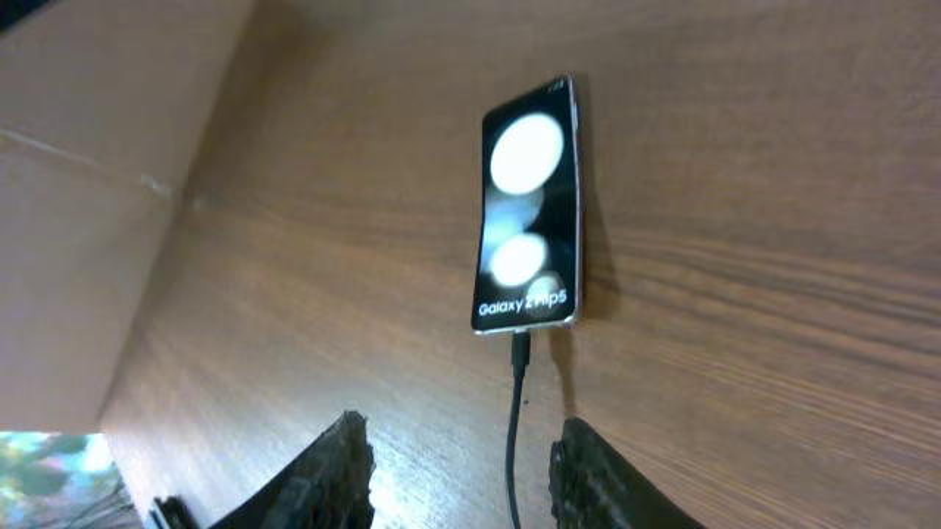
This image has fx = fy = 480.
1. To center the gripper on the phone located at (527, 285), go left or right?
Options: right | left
right
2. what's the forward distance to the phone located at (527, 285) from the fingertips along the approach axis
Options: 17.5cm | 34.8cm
17.5cm
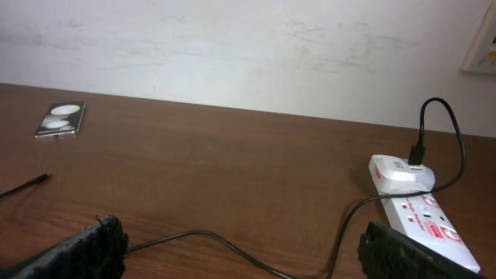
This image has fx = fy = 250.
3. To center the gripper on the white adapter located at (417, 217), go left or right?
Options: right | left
right
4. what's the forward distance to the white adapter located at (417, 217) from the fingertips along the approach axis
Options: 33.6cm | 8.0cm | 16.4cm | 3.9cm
16.4cm
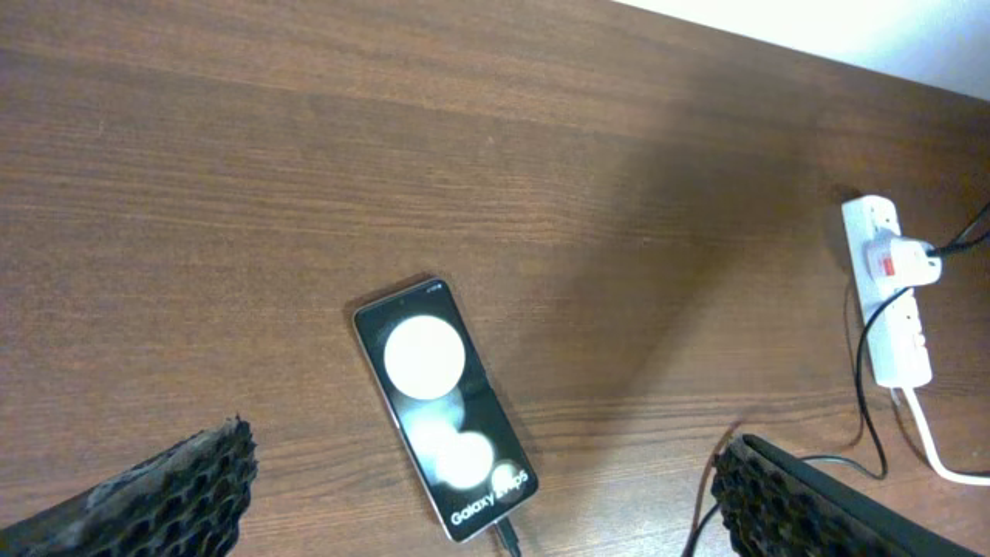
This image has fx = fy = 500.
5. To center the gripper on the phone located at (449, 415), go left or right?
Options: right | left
left
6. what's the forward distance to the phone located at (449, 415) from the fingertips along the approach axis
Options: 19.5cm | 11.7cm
19.5cm
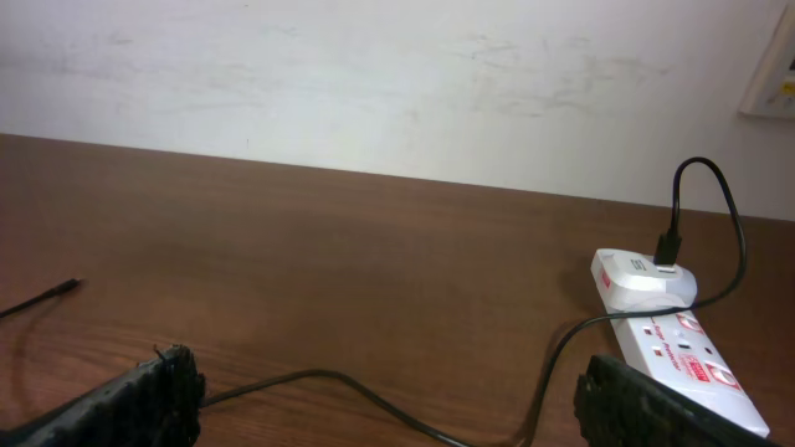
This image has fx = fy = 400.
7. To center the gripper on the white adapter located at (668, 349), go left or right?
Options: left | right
right
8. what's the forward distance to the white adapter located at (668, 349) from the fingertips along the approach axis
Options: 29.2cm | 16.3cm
16.3cm
